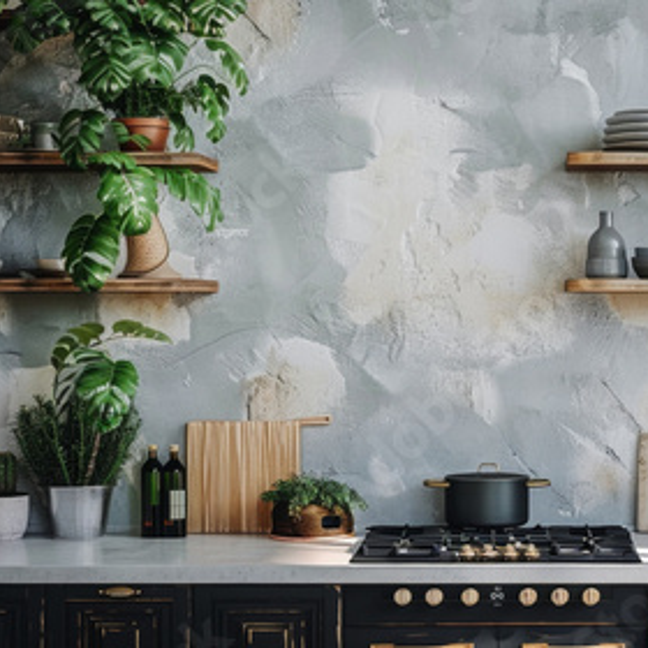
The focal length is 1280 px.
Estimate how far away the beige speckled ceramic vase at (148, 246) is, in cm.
414.5
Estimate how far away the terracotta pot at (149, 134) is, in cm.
407.0
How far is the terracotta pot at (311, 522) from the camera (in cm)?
407.8
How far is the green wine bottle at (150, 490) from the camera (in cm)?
415.6
